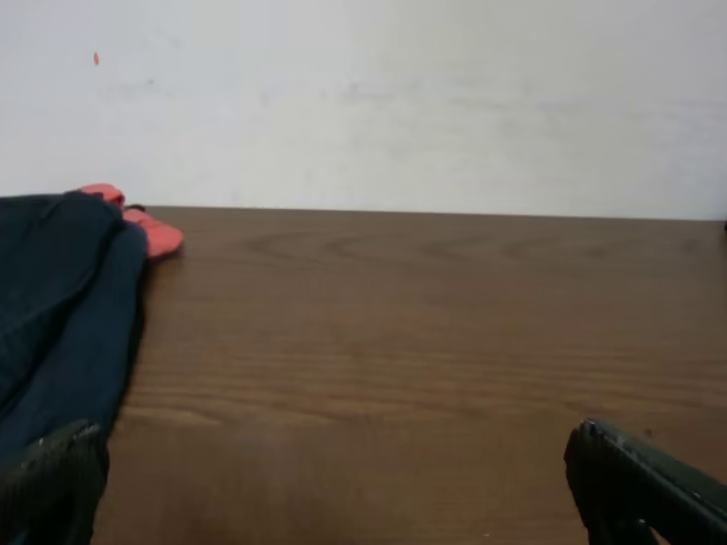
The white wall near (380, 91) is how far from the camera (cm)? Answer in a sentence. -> From the viewpoint of this photo, the white wall near (380, 91) is 55.9 cm away.
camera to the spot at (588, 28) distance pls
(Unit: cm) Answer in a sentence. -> The spot at (588, 28) lies at roughly 56.1 cm from the camera.
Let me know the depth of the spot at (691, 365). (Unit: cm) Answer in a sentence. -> From the lens, the spot at (691, 365) is about 41.3 cm away.
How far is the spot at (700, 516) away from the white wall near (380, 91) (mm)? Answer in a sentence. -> Taking depth into account, the spot at (700, 516) and the white wall near (380, 91) are 548 mm apart.
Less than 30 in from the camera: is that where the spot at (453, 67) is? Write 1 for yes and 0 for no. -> 1
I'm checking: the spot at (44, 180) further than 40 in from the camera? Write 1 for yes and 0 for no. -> 0
